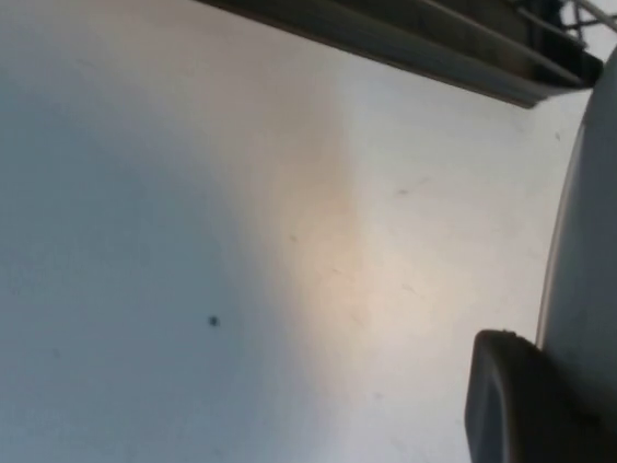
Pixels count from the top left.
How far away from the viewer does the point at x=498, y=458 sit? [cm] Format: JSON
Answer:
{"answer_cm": 9.9}
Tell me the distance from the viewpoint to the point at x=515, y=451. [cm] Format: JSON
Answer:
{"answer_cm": 8.3}
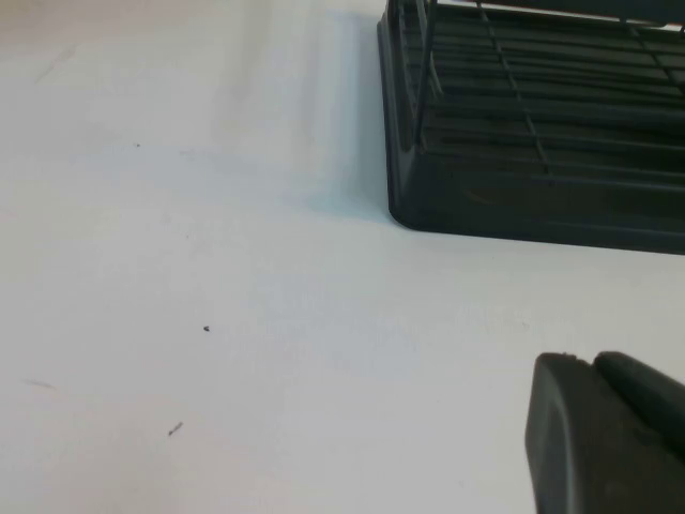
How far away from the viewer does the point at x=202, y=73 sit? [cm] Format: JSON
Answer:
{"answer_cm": 53.1}
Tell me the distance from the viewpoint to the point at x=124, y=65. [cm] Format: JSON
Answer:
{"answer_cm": 53.7}
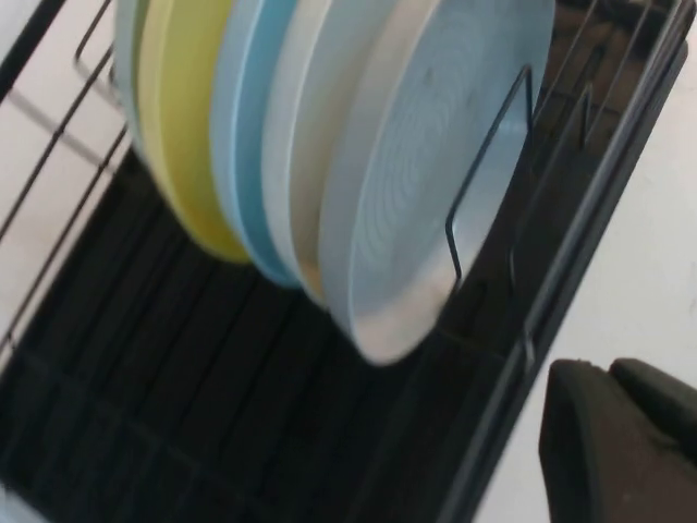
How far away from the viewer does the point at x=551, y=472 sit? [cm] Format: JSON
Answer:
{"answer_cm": 11.3}
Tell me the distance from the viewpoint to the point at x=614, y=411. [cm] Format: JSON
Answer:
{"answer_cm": 9.7}
